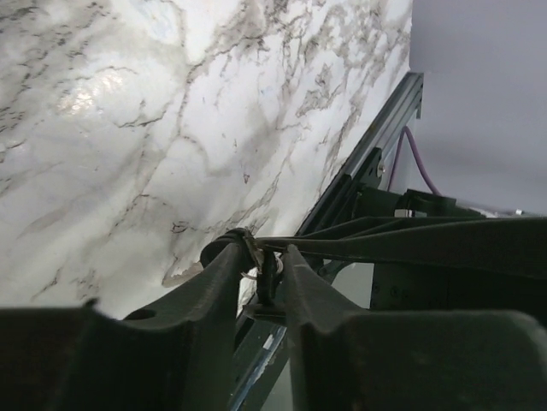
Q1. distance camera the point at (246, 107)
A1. 24 cm

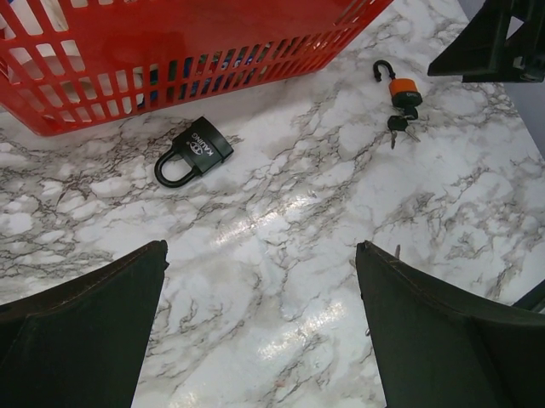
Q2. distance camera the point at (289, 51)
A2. 38 cm

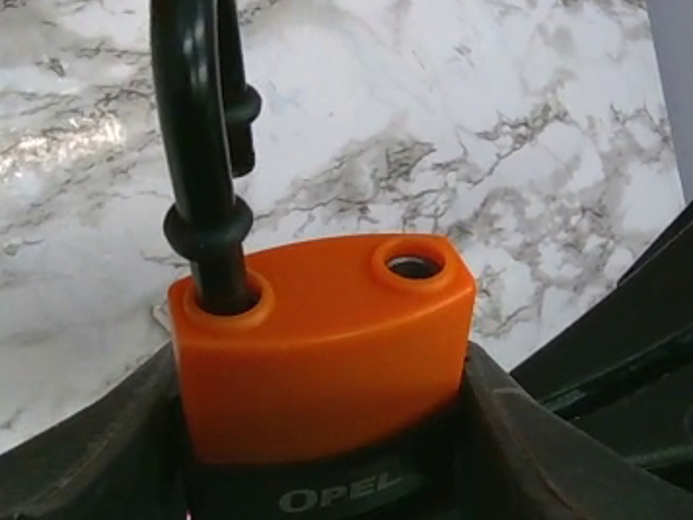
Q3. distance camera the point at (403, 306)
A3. 11 cm

